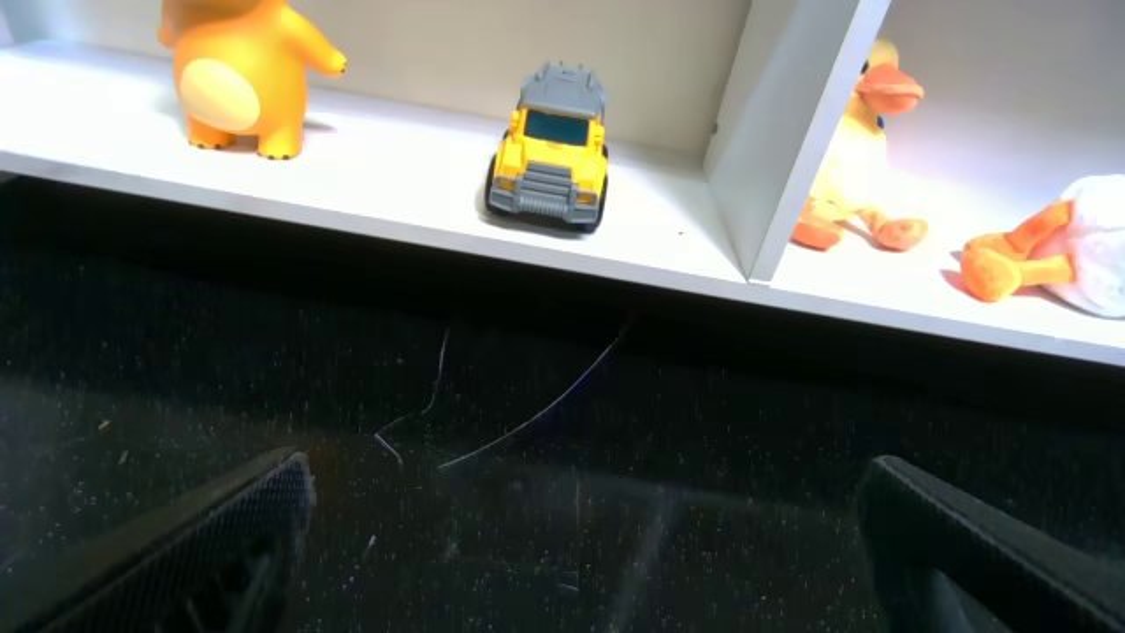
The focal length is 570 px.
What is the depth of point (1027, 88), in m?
0.360
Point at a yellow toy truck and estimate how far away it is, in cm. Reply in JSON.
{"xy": [549, 173], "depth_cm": 28.2}
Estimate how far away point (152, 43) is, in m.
0.441
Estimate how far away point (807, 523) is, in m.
0.292
